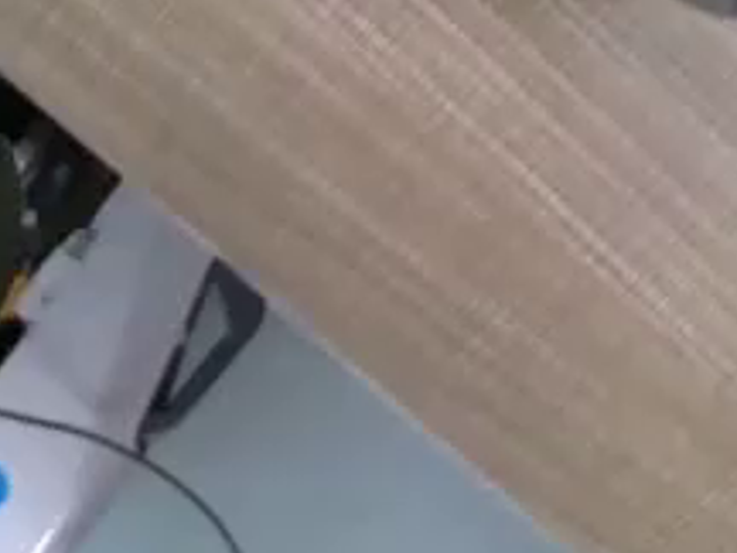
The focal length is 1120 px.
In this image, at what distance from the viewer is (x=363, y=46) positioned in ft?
0.77

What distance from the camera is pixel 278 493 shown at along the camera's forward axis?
118.2cm

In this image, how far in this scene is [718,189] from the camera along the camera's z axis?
24.3 cm

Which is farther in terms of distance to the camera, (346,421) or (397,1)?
(346,421)

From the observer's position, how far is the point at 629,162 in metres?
0.24

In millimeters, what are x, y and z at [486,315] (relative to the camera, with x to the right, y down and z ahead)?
(27, 9, 256)

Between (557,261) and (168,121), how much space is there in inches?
3.59

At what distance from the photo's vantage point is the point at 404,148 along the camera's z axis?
0.24 m

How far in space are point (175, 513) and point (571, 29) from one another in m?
1.05

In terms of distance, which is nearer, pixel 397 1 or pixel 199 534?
pixel 397 1

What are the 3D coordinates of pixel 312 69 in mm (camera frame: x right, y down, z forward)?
(-12, -44, 237)

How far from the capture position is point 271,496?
3.882 feet

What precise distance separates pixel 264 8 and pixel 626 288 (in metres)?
0.10

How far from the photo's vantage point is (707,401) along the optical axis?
26.1 cm

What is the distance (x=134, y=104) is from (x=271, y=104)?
3.0 cm

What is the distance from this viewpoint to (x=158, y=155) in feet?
0.80

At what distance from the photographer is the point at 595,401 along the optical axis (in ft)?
0.86

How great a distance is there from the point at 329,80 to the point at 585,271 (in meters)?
0.07

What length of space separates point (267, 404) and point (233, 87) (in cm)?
93.3

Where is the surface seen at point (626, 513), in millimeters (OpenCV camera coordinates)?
(62, 57, 273)
